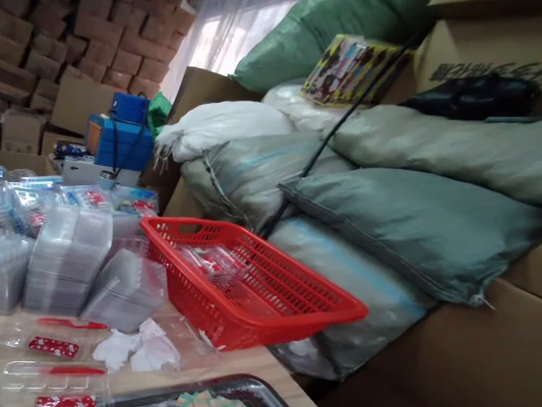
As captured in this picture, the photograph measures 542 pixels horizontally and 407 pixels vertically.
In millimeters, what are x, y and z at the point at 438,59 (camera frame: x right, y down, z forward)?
(367, -453, 1164)

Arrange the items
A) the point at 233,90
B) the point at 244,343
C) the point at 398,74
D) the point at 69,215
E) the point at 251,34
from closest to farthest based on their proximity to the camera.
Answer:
1. the point at 69,215
2. the point at 244,343
3. the point at 398,74
4. the point at 233,90
5. the point at 251,34

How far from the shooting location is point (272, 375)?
1.734 ft

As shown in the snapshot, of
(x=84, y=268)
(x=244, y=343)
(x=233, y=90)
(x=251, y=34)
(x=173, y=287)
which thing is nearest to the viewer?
(x=84, y=268)

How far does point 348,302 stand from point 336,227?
25.0 cm

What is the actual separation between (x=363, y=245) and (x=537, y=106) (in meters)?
0.489

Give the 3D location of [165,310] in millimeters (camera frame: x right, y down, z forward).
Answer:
(-191, 276, 590)

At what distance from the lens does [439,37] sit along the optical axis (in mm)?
1175

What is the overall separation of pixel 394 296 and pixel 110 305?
565mm

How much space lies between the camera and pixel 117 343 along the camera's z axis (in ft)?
1.401

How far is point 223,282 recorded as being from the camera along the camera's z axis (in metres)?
0.791

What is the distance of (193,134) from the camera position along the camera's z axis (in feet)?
4.147

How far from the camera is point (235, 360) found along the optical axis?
53.6 cm

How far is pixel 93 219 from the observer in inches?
19.74

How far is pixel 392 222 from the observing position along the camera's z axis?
2.544 feet

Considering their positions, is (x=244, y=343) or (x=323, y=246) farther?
(x=323, y=246)

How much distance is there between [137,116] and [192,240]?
119.7 centimetres

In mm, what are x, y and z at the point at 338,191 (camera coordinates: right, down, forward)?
(133, -26, 848)

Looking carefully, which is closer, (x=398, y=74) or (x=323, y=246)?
(x=323, y=246)

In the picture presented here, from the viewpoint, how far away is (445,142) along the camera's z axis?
88.1 cm

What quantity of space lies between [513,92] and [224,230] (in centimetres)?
67.6

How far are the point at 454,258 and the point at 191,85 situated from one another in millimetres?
1204
